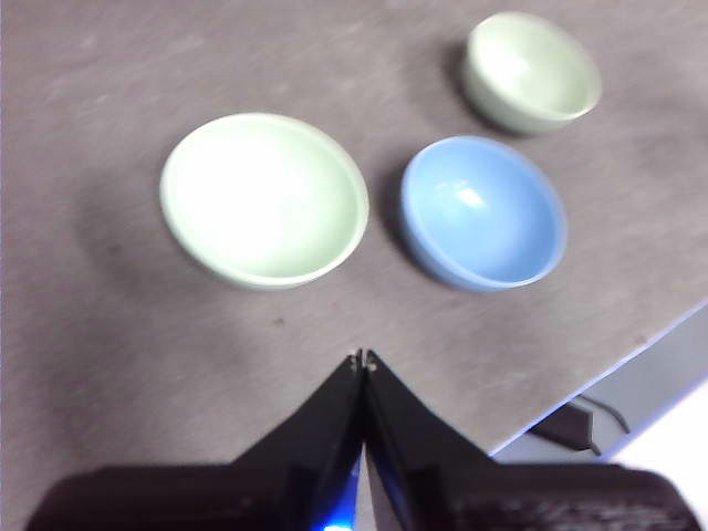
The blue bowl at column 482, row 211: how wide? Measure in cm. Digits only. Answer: 14.1
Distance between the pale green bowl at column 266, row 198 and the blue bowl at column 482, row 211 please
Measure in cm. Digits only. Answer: 19.2
